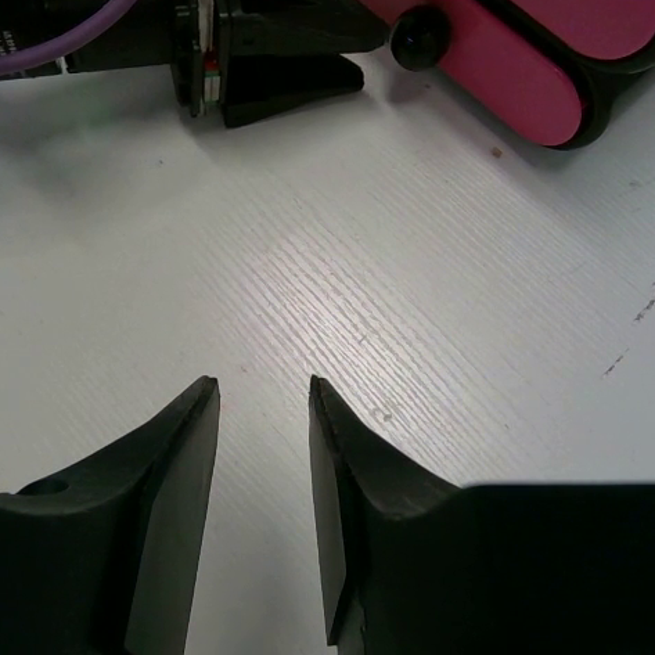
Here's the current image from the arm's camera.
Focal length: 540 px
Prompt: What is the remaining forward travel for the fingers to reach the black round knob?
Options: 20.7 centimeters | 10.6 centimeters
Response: 20.7 centimeters

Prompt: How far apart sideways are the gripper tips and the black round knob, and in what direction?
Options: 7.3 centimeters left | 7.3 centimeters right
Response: 7.3 centimeters right

